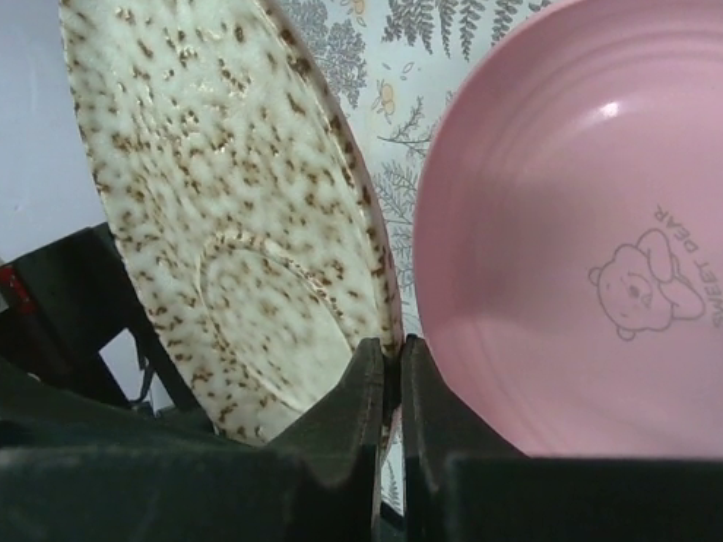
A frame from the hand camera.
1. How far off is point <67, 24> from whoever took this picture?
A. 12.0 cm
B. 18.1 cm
B
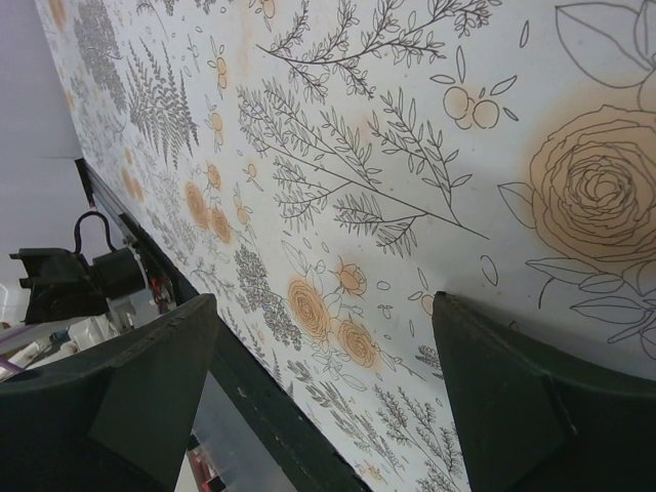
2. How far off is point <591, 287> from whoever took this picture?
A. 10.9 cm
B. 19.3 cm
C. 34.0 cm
A
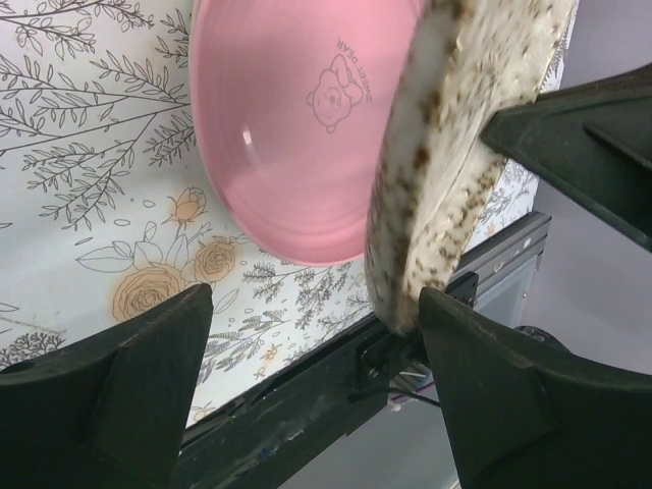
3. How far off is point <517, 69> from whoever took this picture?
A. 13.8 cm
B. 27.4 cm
A
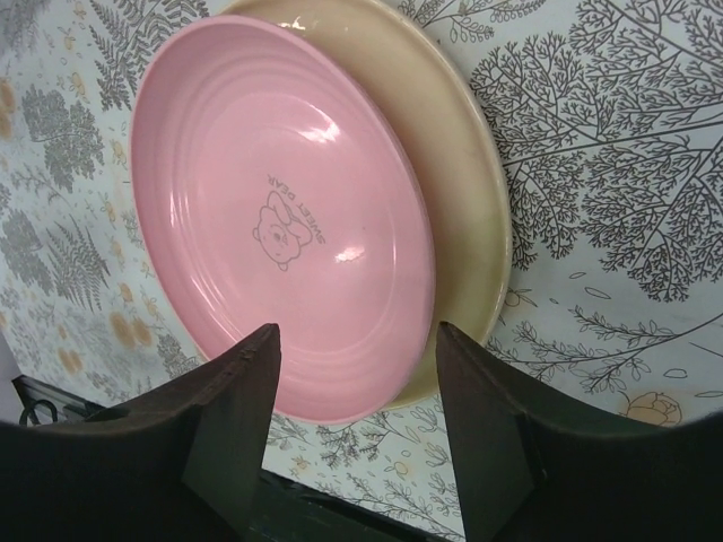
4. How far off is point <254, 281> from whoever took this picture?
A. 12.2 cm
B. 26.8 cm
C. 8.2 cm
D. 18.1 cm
B
